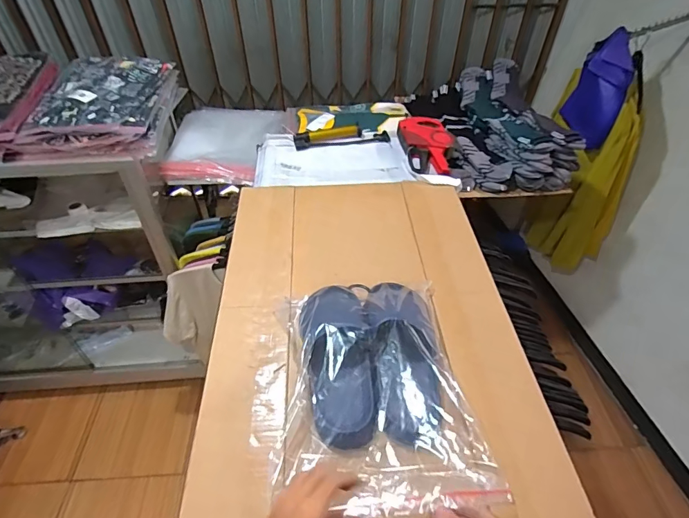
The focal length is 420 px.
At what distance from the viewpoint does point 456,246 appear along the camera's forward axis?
84.4cm

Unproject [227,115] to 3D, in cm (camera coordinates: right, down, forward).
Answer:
(-40.7, -49.6, 146.2)

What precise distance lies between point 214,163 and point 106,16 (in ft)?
4.420

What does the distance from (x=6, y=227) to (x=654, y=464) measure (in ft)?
7.193

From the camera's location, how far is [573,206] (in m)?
1.532

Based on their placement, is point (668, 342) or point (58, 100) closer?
point (58, 100)

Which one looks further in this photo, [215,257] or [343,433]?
[215,257]

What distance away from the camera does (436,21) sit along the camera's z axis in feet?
6.513

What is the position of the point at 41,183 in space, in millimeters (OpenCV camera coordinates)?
(-877, -219, 1219)

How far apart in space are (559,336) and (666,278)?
1.438 ft

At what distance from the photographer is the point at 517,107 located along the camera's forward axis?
1.364 meters

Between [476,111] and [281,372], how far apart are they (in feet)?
3.630

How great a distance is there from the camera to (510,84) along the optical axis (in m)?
1.405

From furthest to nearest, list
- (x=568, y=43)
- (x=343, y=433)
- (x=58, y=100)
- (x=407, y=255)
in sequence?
(x=568, y=43)
(x=58, y=100)
(x=407, y=255)
(x=343, y=433)

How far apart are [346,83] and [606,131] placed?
122.8 cm

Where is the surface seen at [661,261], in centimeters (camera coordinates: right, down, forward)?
(113.2, 0.9, 150.1)

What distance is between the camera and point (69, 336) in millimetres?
1611

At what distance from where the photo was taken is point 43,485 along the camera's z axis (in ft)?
4.738

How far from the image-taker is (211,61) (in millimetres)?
2062

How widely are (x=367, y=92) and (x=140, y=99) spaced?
135.8 centimetres

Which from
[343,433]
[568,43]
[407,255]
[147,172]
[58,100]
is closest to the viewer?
[343,433]

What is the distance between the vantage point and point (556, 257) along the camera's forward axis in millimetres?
1699

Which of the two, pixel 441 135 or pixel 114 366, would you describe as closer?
pixel 441 135
